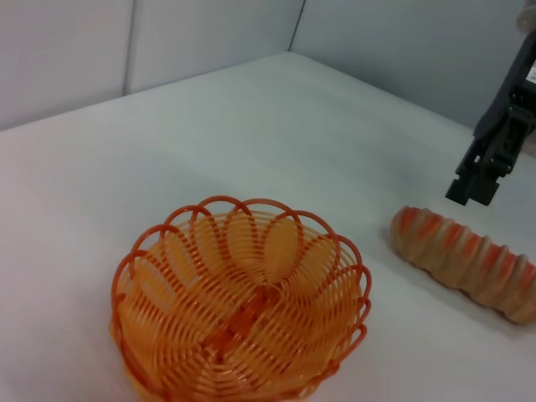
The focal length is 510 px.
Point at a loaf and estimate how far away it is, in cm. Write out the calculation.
Position in the image: (464, 260)
Edge pixels: (454, 287), (481, 237)
Size in pixels = √((481 − 454)² + (287 − 237)²) = 57 px
Real size ≈ 4.4 cm
Depth = focal length × real size ÷ size in pixels = 510 × 4.4 ÷ 57 = 39.4 cm
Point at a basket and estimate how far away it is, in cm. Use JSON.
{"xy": [244, 306], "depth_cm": 32.6}
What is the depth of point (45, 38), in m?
0.426
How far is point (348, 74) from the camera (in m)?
0.849
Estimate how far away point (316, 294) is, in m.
0.350
